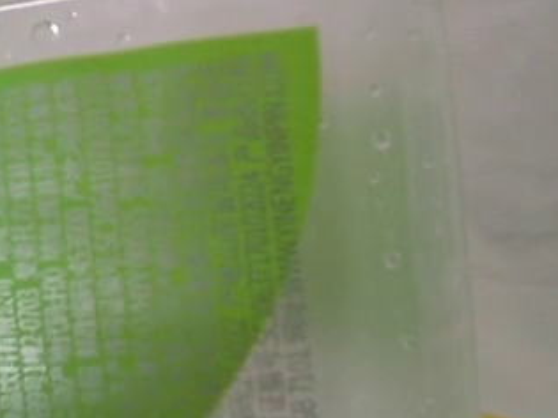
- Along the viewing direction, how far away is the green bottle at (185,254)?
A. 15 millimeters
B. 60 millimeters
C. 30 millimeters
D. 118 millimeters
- B.
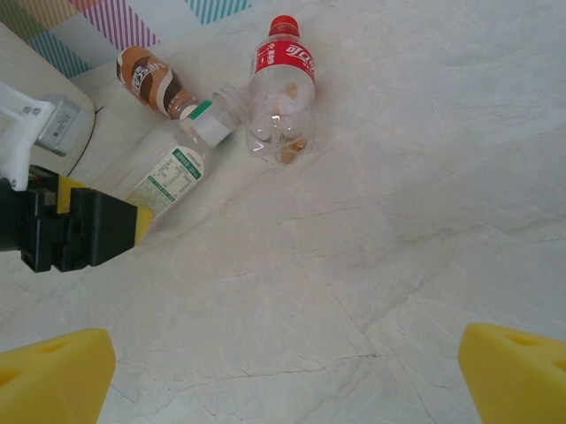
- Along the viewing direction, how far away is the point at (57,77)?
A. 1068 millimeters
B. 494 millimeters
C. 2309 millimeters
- B.
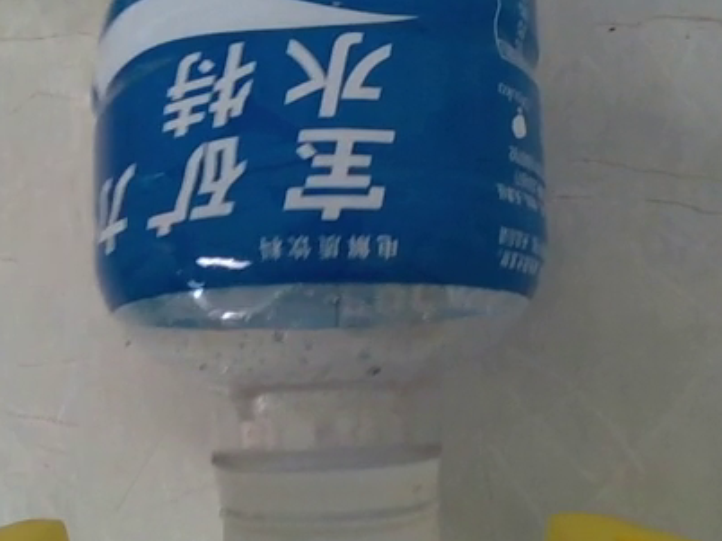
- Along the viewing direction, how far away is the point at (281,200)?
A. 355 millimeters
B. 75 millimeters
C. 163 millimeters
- B.
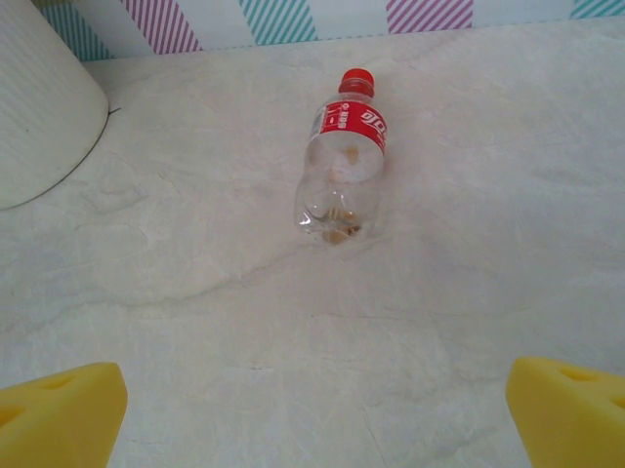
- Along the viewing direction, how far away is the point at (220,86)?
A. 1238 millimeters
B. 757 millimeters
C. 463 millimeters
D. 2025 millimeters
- C.
